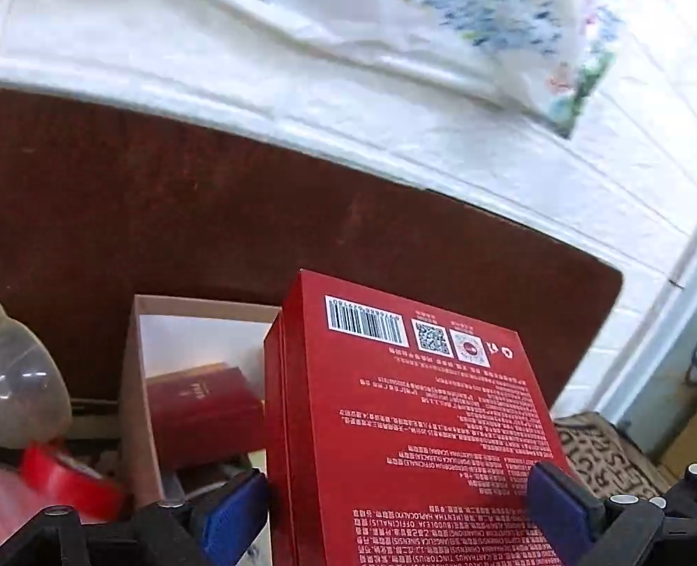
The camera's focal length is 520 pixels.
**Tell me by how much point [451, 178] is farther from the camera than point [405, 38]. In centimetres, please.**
12.0 centimeters behind.

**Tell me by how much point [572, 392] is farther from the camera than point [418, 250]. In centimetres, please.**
31.8 centimeters behind.

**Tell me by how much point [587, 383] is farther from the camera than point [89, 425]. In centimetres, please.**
41.2 centimeters behind.

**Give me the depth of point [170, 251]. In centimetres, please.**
Maybe 34.9 centimeters.

